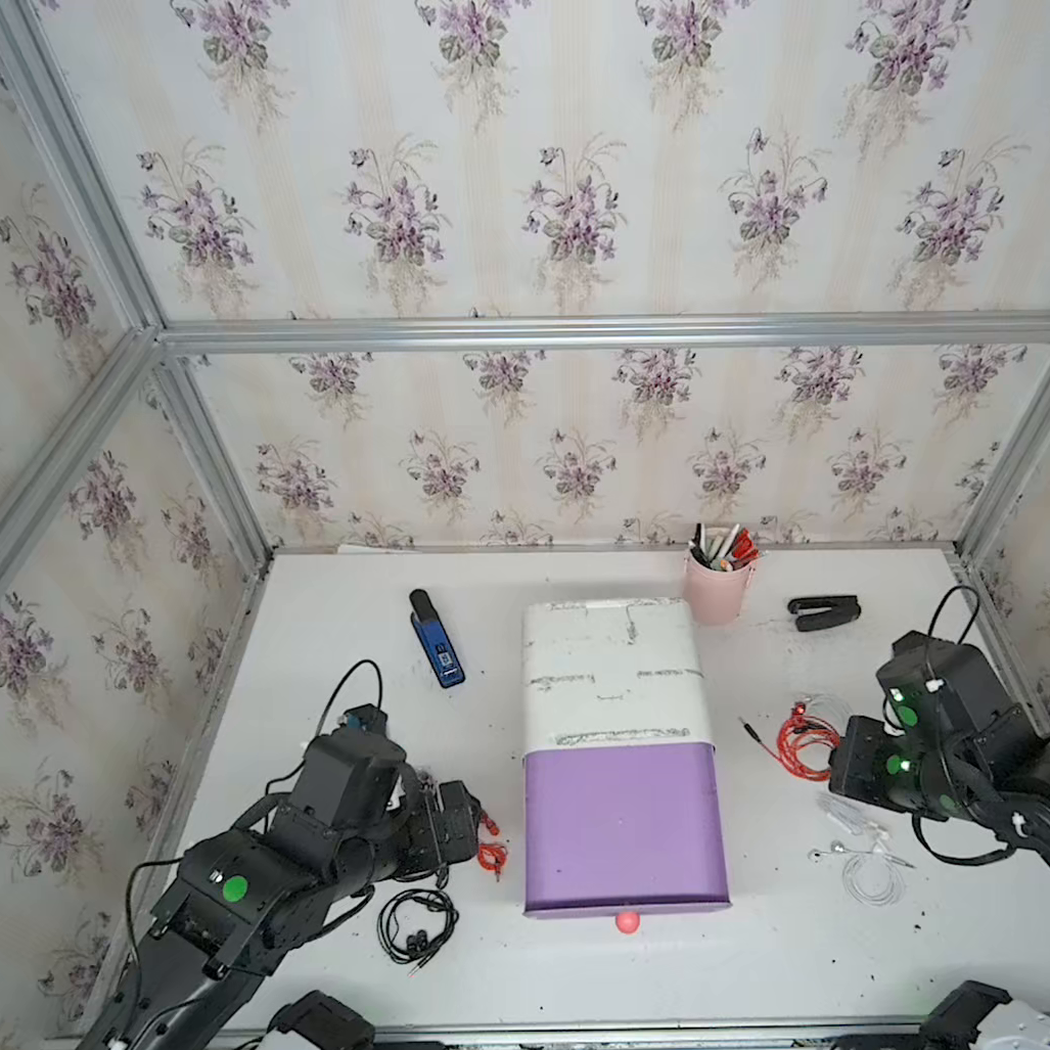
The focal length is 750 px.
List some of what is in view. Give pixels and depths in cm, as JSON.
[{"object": "white drawer cabinet", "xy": [591, 671], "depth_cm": 79.7}, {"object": "pink pen holder cup", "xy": [721, 564], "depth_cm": 104.3}, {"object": "black stapler", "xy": [836, 608], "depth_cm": 113.0}]
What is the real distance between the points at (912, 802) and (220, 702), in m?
0.945
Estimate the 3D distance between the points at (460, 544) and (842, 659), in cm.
63.7
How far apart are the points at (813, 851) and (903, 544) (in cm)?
62.1
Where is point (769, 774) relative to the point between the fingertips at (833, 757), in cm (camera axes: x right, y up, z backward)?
-5.8, -1.8, -1.0
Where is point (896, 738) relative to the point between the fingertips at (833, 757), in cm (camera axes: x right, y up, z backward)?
1.4, 3.4, 10.8
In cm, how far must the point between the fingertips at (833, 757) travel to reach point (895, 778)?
13.0
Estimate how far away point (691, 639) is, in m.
0.842
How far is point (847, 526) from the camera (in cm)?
125.6
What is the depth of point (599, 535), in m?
1.249
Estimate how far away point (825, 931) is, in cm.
84.7
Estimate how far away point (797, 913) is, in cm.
85.9
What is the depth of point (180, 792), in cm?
101.0
